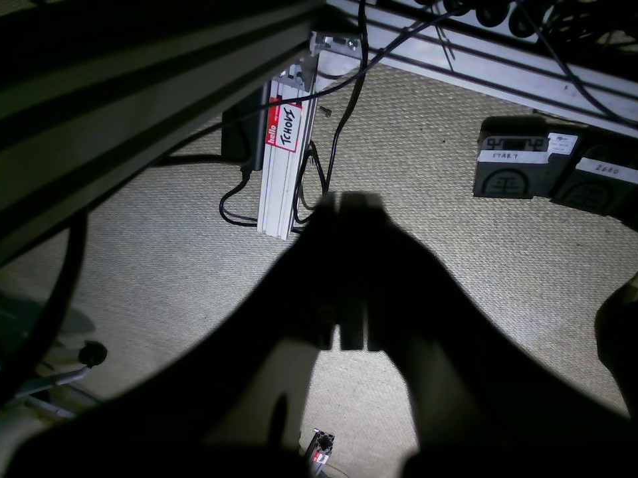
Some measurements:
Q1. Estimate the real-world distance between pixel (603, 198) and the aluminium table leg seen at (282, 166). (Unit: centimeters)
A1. Just about 46.6 centimeters.

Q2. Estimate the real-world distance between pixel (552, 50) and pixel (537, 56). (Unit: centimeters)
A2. Just about 1.5 centimeters.

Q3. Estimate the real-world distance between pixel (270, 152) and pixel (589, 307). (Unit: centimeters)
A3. Just about 67.7 centimeters.

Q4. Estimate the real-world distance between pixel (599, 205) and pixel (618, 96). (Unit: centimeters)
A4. Just about 16.1 centimeters.

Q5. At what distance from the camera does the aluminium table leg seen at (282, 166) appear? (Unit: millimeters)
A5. It's 564 millimeters away.

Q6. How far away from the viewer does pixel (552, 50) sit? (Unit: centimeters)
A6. It's about 37.1 centimeters away.

